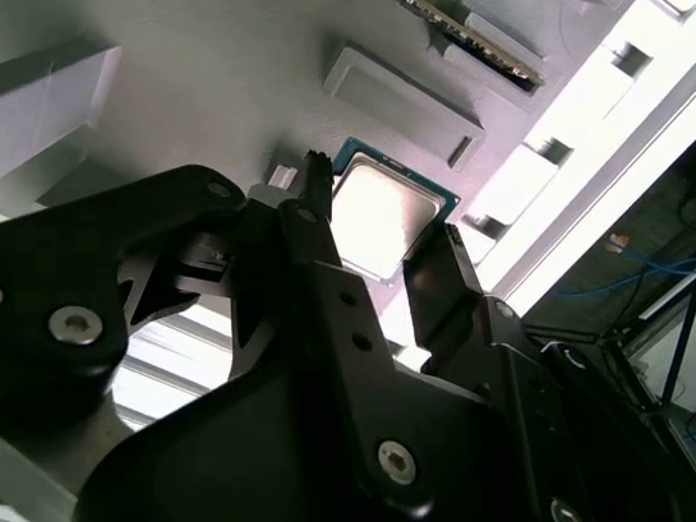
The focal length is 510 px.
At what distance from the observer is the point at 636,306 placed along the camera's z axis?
1.270m

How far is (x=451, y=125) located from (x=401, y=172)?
45 millimetres

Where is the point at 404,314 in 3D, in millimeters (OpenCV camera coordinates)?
(27, 25, 242)

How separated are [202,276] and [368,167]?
0.186ft

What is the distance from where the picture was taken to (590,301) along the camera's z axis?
1.292 m

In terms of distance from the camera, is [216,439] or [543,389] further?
[543,389]

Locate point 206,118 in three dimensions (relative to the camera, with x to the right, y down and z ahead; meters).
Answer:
(-0.053, -0.053, 0.185)

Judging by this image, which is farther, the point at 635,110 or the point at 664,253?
the point at 664,253

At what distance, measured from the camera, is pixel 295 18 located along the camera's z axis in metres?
0.166

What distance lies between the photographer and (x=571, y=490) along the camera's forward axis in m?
0.073

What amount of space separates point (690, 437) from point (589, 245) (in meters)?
1.544

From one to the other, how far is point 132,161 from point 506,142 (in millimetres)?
144

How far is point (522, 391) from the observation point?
8.9cm

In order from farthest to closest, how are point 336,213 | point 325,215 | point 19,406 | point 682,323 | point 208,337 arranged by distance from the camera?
point 682,323, point 208,337, point 336,213, point 325,215, point 19,406

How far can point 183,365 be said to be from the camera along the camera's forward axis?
0.873ft

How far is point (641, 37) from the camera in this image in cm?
17.3

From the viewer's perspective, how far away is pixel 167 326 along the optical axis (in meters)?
0.251

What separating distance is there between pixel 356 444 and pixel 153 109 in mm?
161

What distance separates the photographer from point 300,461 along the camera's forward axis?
0.066 m

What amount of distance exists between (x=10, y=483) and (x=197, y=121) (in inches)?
5.86

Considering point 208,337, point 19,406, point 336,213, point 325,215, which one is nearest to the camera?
point 19,406

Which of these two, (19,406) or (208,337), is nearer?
(19,406)

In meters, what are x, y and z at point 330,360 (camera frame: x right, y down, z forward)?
(-0.003, 0.015, 0.075)
